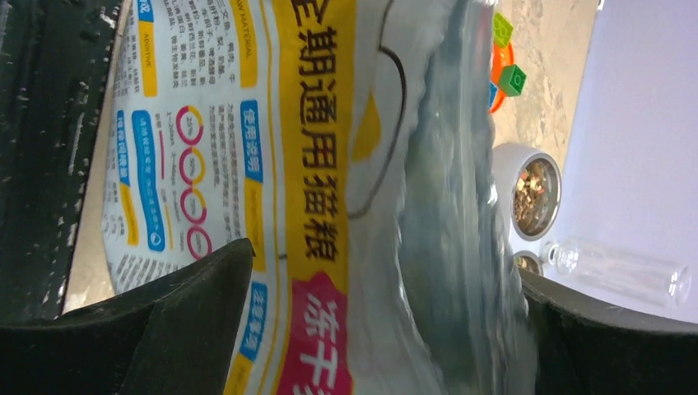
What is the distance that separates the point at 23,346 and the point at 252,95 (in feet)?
0.367

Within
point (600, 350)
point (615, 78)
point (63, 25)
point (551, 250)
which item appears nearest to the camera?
point (600, 350)

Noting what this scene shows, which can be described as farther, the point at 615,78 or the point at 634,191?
the point at 615,78

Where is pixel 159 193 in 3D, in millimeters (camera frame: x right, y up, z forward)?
(-98, 4, 178)

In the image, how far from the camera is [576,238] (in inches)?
21.38

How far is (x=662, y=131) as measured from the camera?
22.81 inches

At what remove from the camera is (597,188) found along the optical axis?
637 mm

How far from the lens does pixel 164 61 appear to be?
0.166 metres

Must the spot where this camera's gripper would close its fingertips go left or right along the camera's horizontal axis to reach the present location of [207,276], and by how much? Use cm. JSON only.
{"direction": "left", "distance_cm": 4.1}

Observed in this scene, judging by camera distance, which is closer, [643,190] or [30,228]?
[30,228]

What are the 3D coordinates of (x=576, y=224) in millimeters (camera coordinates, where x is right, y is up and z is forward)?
(408, -40, 654)

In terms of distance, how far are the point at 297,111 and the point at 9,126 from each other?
10.01 inches

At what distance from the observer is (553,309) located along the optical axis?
7.7 centimetres

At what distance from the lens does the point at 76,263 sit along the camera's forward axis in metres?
0.282

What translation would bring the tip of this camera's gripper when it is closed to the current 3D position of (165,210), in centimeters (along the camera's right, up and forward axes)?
(-9.3, 2.2, 2.9)

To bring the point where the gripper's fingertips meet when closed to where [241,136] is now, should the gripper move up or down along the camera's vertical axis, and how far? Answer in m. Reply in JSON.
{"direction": "up", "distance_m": 0.053}

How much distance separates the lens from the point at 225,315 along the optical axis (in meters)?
0.116

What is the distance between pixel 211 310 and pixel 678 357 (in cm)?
10.4

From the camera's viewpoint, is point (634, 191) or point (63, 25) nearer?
point (63, 25)

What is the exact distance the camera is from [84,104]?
270 mm

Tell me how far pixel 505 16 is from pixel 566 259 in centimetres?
38.0

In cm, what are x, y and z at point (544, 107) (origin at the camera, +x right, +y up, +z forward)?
(32.5, 16.4, 61.0)

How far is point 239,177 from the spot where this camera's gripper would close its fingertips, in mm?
59

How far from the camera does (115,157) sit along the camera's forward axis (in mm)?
192

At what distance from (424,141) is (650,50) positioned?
756 millimetres

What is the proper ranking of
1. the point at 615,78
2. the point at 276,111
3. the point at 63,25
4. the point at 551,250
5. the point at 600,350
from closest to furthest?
the point at 600,350 → the point at 276,111 → the point at 63,25 → the point at 551,250 → the point at 615,78
